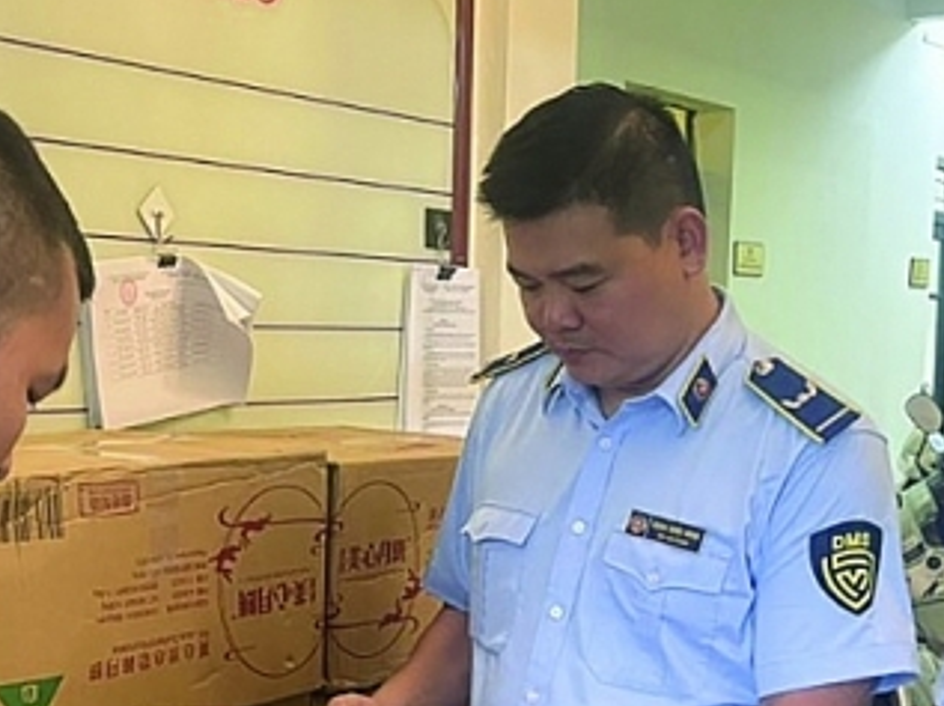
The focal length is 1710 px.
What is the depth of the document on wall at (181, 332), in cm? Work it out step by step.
Edges: (83, 342), (253, 342)
Physical size ≈ 22.5 cm
Apparent size = 253 − 83 = 170 px
Depth = focal length × physical size ÷ apparent size = 1710 × 22.5 ÷ 170 = 226.3 cm
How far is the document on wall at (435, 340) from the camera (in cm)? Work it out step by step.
Edges: (445, 266), (439, 435)
Physical size ≈ 27.3 cm
Apparent size = √((445 − 439)² + (435 − 266)²) = 169 px
Depth = focal length × physical size ÷ apparent size = 1710 × 27.3 ÷ 169 = 276.2 cm
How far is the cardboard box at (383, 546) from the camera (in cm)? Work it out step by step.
Edges: (379, 433), (375, 686)
Physical size ≈ 31.0 cm
Apparent size = √((379 − 375)² + (686 − 433)²) = 253 px
Depth = focal length × physical size ÷ apparent size = 1710 × 31.0 ÷ 253 = 209.5 cm
